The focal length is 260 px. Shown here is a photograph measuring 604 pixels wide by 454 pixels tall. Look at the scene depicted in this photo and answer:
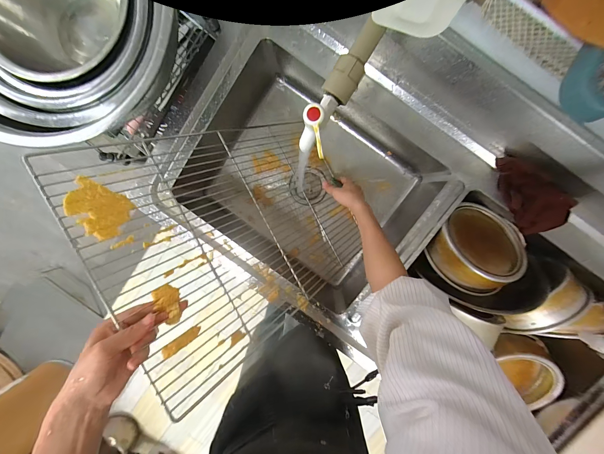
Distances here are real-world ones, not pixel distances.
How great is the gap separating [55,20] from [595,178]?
42.08 inches

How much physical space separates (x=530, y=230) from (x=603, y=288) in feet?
0.795

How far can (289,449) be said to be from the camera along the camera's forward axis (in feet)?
1.234

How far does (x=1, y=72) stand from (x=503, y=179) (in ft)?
3.171

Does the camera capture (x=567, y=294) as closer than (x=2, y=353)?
Yes

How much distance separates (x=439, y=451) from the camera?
20.2 cm

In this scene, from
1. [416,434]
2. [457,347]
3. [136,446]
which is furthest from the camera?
[136,446]

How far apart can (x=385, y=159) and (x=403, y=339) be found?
531 mm

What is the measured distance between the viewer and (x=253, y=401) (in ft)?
1.634

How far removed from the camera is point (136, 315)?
0.361 m

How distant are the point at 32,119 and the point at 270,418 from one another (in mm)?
690

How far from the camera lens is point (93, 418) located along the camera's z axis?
0.316 meters

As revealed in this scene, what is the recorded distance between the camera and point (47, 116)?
19.15 inches

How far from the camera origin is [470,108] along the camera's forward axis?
1.645ft

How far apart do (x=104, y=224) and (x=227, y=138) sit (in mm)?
433

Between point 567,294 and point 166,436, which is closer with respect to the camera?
point 567,294

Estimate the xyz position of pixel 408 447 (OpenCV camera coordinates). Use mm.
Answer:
(88, 183, 218)

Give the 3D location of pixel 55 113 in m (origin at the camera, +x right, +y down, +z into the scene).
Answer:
(-0.458, -0.210, 0.489)

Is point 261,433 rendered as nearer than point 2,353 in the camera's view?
Yes

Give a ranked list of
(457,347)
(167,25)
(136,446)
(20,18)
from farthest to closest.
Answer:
(136,446) > (20,18) > (167,25) > (457,347)

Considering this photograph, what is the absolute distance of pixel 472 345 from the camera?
302 mm

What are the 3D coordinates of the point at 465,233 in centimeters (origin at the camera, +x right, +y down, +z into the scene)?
(36.6, 1.5, 59.0)

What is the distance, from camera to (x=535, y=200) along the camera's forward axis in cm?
50.8
